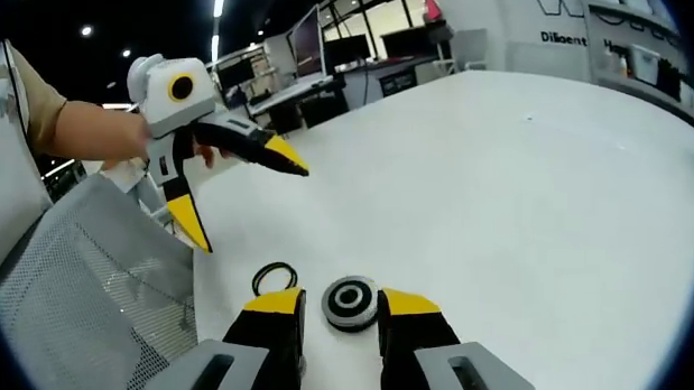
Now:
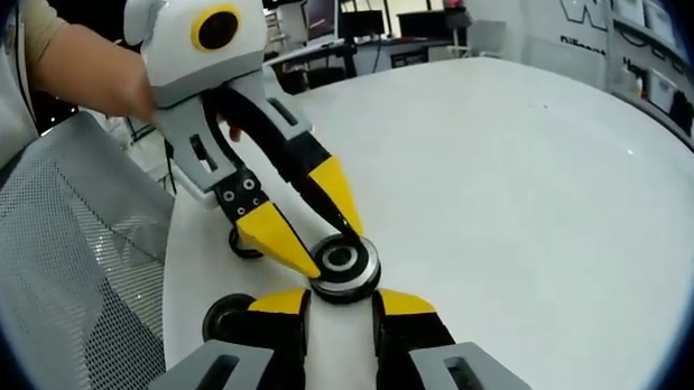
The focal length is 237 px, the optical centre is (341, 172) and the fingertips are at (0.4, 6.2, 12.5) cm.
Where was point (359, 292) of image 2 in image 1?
[365, 323]
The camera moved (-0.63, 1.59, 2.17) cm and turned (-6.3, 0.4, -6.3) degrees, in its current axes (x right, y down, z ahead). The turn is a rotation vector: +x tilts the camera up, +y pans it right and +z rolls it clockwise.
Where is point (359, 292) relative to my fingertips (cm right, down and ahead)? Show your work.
Match in image 1: (365, 323)
Lens distortion: too large to triangulate
Depth ≈ 11.4 cm
Right of the camera ≈ 1.0 cm
Down from the camera ≈ 6.4 cm
From the fingertips = (right, down, depth) - fingertips = (1.0, 6.4, 11.4) - (0.4, 6.2, 12.5) = (0.6, 0.2, -1.1) cm
Between the fingers? yes
